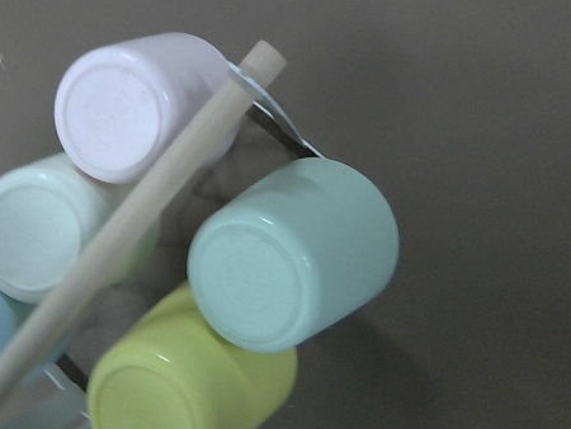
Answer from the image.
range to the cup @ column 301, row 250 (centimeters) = 21.3
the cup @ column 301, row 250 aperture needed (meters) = 0.063
